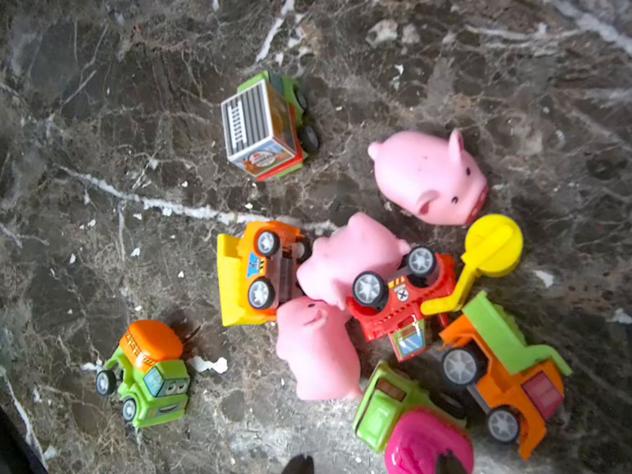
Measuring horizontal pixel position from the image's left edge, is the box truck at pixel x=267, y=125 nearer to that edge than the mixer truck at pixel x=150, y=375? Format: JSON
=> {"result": "no"}
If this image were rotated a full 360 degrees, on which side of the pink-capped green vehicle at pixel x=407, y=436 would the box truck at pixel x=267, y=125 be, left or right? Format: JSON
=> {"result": "left"}
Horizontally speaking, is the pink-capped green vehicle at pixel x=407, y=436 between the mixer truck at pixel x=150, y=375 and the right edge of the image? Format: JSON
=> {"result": "yes"}
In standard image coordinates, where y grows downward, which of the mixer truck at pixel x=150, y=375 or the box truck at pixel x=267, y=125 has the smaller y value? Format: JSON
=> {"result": "the box truck"}
